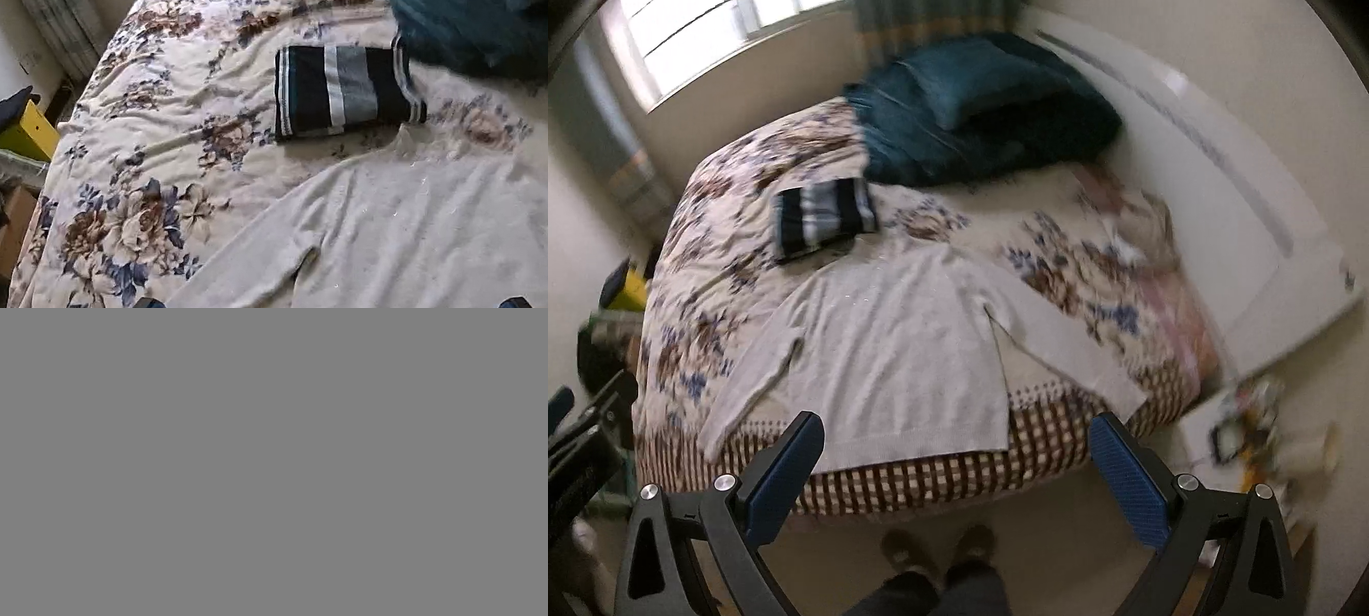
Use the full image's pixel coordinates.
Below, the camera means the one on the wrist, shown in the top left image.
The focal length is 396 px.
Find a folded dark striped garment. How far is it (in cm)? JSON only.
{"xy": [344, 90], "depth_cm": 63.7}
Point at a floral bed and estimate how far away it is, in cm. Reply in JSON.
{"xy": [175, 83], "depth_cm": 80.7}
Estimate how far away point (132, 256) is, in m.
0.56
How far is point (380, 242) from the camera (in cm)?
52.7
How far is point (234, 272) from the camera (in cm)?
52.1
